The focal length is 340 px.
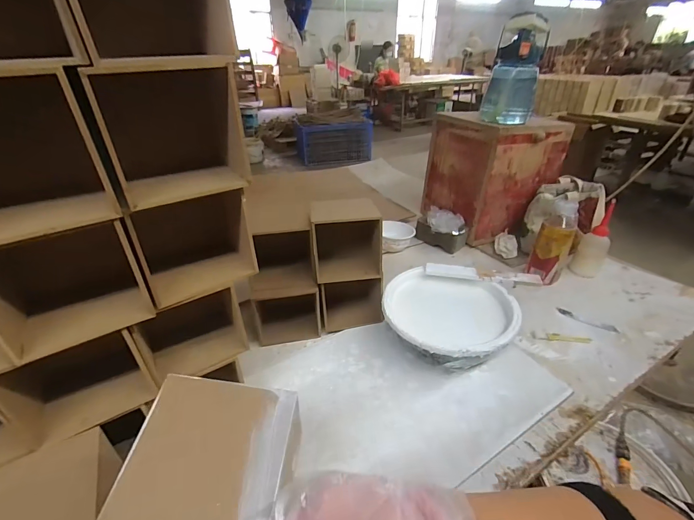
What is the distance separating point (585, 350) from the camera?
60.1cm

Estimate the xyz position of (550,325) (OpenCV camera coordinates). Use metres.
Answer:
(0.392, 0.127, 0.654)

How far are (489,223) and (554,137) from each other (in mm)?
255

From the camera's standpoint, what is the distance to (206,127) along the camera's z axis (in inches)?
15.17

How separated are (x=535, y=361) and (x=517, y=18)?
2.327 ft

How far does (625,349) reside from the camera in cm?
58.7

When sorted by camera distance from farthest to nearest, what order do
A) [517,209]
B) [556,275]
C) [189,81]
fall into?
[517,209]
[556,275]
[189,81]

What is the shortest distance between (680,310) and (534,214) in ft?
1.063

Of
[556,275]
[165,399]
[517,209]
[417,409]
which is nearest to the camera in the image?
[165,399]

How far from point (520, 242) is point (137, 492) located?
907 mm

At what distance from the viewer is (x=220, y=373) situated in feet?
1.390

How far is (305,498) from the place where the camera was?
190 mm

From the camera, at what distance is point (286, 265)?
574 millimetres

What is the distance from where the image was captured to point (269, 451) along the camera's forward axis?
0.841 ft

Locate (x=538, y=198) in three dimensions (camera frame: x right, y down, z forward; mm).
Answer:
(453, -145, 797)

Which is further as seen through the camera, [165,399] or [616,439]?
[616,439]

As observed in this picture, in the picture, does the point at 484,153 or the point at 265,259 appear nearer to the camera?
the point at 265,259

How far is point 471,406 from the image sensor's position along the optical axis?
19.58 inches

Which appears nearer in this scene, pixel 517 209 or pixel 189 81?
pixel 189 81

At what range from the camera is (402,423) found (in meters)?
0.475

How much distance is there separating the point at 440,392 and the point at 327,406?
172mm

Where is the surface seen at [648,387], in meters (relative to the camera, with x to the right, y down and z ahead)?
(1.137, 0.483, 1.282)

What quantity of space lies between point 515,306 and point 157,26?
60.4 cm
